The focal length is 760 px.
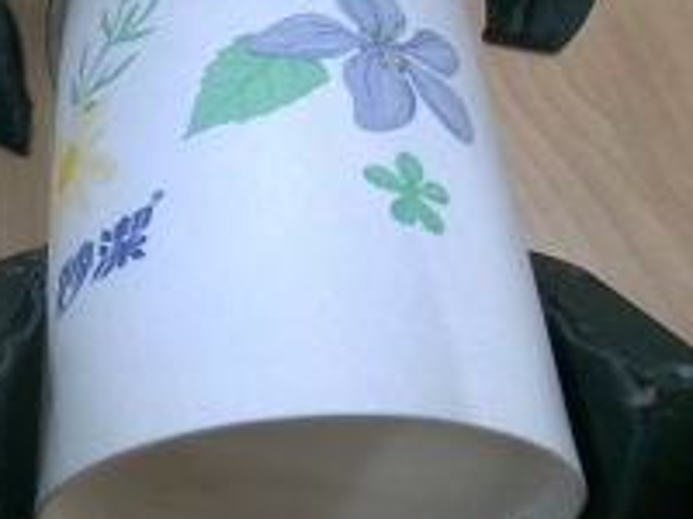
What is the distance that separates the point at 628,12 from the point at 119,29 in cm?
23.5

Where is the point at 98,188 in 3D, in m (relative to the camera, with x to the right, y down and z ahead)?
(-0.024, -0.007, 0.069)

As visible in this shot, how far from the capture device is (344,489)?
6.8 cm

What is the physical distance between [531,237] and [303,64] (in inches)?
6.40

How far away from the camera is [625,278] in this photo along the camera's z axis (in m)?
0.215

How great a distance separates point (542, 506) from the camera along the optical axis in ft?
0.243

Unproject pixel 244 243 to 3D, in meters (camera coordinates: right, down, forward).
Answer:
(-0.008, -0.001, 0.061)

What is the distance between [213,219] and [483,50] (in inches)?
8.71

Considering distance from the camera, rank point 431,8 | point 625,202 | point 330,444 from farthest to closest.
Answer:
point 625,202 → point 431,8 → point 330,444

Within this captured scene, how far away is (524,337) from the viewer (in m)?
0.070

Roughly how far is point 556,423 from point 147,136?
4.4 centimetres

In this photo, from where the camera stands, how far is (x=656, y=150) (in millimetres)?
239

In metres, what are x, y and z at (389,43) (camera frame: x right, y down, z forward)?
(0.004, -0.021, 0.076)

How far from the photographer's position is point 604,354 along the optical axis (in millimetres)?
73

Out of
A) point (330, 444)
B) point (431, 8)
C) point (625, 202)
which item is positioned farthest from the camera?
point (625, 202)

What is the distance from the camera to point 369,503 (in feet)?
0.233

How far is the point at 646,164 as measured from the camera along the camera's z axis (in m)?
0.237

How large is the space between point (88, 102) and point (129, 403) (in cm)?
3.4

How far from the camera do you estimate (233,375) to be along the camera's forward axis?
5.6cm

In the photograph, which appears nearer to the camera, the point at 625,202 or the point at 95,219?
the point at 95,219

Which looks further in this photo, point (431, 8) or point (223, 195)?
point (431, 8)

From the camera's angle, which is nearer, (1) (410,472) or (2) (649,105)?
(1) (410,472)

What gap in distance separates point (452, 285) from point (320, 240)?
0.039 feet
